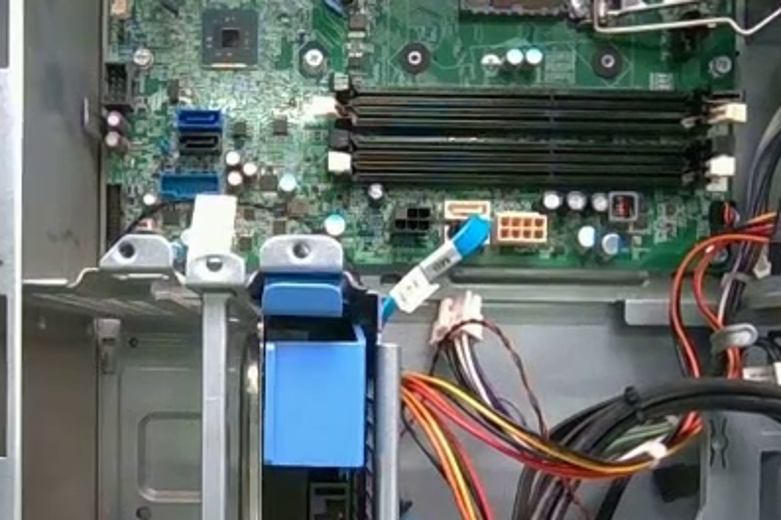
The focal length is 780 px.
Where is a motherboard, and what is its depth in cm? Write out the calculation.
Location: (378, 65)
Endpoints: (105, 75), (736, 81)
Size in the image = sqrt((736 - 105)^2 + (81 - 75)^2) = 631 px
Real size ≈ 24.4 cm
Distance = focal length * real size / size in the image = 780 * 24.4 / 631 = 30.2 cm
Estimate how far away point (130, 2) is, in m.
0.299
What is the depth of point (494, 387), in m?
0.314
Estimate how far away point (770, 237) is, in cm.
26.7
